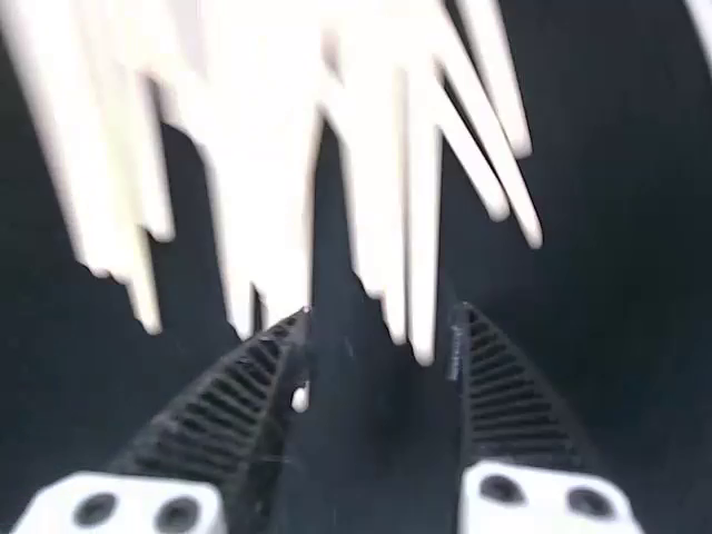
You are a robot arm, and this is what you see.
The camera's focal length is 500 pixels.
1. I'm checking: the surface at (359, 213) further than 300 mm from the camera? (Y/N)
N
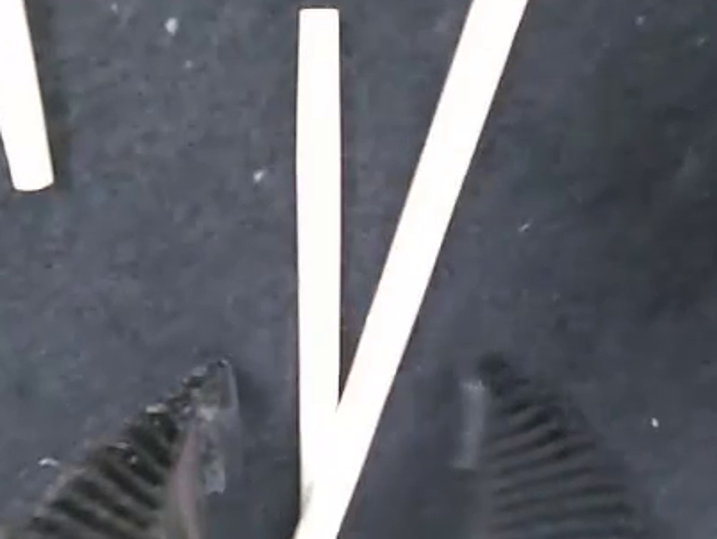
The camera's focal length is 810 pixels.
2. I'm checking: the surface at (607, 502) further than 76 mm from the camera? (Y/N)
Y
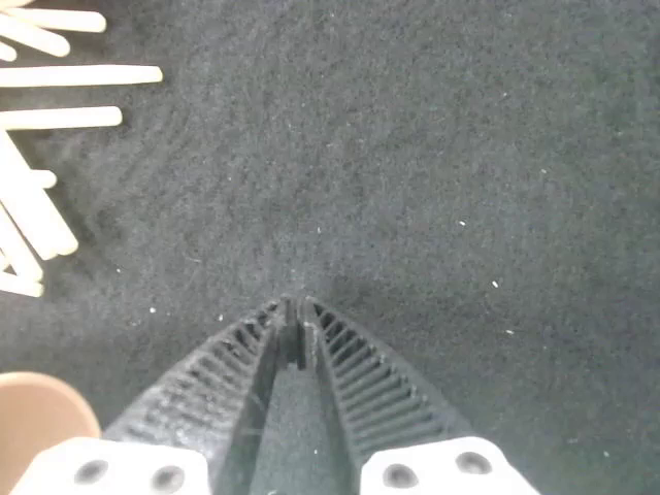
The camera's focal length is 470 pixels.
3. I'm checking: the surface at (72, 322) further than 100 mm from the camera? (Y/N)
Y
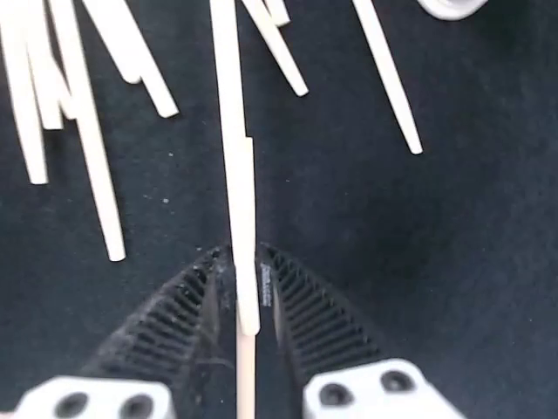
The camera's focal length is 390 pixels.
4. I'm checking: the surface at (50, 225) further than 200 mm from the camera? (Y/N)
N
